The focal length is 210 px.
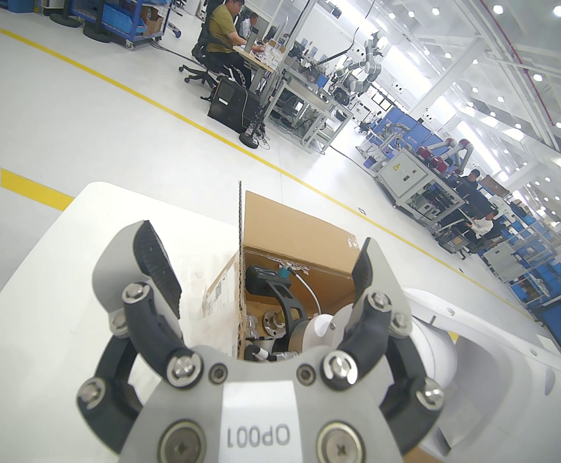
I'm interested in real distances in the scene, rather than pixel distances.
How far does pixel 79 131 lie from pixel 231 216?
3.669ft

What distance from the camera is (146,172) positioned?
54.68 inches

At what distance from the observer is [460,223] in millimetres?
4198

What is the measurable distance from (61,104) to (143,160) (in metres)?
0.679

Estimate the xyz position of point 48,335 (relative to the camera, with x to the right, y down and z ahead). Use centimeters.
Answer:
(-28.7, 14.2, 25.2)

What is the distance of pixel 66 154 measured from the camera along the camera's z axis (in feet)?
3.633

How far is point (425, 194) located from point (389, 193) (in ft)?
2.122

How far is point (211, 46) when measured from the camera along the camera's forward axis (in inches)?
97.40

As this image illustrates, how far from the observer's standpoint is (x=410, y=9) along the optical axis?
15.528ft

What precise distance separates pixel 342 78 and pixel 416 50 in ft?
12.824

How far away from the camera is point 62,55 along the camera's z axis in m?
1.656

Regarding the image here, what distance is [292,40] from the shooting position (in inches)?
119.40

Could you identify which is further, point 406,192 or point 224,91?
point 406,192

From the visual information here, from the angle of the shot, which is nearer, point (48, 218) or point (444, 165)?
point (48, 218)

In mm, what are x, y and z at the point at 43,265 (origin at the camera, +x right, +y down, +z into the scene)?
(-342, 58, 299)

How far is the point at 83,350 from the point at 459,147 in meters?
6.740

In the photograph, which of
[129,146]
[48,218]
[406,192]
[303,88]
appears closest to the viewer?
[48,218]

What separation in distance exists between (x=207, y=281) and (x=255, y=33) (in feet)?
9.238

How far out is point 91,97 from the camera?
154.1 centimetres

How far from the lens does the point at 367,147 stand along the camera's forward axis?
18.665 ft

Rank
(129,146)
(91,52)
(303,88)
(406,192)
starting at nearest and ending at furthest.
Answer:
1. (129,146)
2. (91,52)
3. (303,88)
4. (406,192)

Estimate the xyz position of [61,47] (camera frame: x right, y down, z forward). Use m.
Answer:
(-1.959, -1.722, 1.734)

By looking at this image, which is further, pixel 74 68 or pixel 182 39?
pixel 182 39
